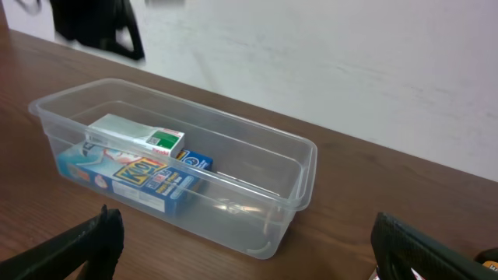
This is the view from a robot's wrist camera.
Horizontal alignment with the blue box at pixel (130, 175) requires moving which way, left or right? Reply in plain English.
It's left for the blue box at pixel (130, 175).

gap between jaw tips and the container at pixel (239, 212)? Reply in plain English.
It measures 15.6 centimetres.

Would the gripper still be short of the blue box at pixel (130, 175) after advancing 30 centimetres in the direction it points? (Y/N)
N

